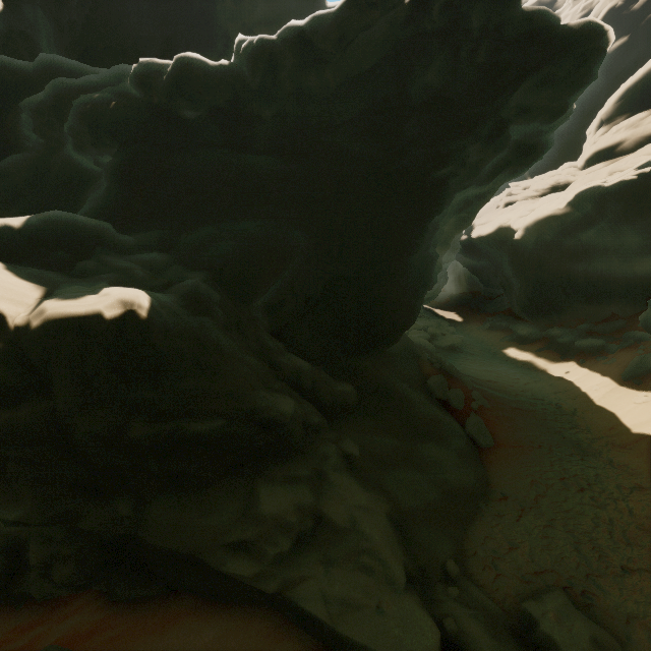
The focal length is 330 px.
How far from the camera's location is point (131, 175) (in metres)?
12.8

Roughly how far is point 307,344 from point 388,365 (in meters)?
3.65

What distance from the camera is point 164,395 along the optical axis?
6.89 metres

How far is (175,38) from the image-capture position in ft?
110

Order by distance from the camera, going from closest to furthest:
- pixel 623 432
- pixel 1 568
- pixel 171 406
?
pixel 171 406
pixel 1 568
pixel 623 432

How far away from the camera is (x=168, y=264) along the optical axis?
10.4 m

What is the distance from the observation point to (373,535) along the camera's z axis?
7.33 metres

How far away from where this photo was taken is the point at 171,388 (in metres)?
7.05

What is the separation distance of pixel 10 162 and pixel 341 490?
23.9 meters

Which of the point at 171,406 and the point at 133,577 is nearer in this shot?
the point at 171,406

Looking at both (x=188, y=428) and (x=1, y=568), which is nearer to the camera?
(x=188, y=428)

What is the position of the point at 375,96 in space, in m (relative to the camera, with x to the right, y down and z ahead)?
(2.00, -9.13, 12.96)

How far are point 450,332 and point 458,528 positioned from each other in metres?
21.4

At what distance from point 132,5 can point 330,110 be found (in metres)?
33.8

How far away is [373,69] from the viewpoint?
41.1 feet

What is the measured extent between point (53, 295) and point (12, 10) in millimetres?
53611

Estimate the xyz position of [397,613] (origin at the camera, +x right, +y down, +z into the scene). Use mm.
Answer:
(1322, 5316, 6000)

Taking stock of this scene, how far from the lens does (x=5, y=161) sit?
17703 millimetres

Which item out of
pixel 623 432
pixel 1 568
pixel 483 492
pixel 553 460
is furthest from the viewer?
pixel 623 432

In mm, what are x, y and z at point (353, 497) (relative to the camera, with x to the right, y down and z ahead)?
(708, 4366, 8242)

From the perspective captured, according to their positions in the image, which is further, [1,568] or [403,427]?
[403,427]

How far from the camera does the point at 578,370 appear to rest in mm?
19516

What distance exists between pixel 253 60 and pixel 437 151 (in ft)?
29.3
